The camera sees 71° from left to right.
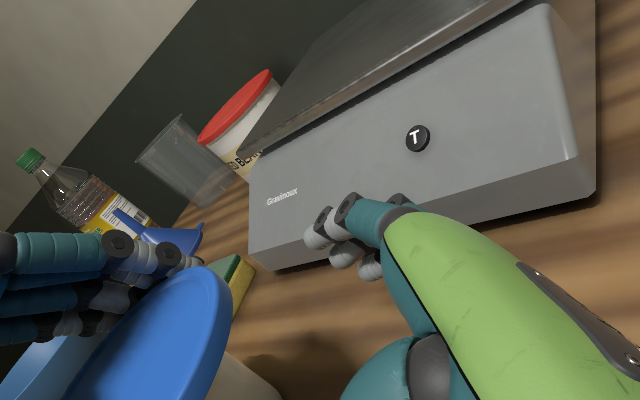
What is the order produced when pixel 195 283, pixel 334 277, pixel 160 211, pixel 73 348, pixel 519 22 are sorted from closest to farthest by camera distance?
pixel 195 283 < pixel 519 22 < pixel 334 277 < pixel 73 348 < pixel 160 211

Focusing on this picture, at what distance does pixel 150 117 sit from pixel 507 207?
2.856 feet

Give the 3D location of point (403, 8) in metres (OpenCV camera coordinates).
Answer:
(0.071, -0.163, 0.383)

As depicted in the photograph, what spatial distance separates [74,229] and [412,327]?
179.2 centimetres

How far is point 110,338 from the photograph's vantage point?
0.765ft

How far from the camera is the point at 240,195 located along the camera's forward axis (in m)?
0.74

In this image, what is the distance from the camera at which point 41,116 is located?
1.14 metres

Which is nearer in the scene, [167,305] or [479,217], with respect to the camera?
[167,305]

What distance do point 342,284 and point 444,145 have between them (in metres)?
0.14

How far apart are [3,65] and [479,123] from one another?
45.37 inches

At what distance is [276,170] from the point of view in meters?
0.42

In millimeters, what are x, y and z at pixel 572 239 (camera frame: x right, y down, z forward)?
(135, 21, 240)

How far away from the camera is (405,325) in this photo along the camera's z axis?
0.28 m

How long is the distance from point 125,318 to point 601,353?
8.69 inches

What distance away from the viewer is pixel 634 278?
8.02 inches

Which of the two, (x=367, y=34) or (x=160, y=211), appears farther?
(x=160, y=211)

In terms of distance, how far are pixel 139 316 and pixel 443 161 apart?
195mm

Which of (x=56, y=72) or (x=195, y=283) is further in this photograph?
(x=56, y=72)

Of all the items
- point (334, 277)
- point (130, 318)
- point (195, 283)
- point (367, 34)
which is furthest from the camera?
point (367, 34)

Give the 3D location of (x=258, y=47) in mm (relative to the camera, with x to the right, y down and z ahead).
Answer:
(-99, -246, 724)

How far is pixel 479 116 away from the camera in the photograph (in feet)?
0.88

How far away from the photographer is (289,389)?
1.044ft

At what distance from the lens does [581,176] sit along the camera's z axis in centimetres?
23.0
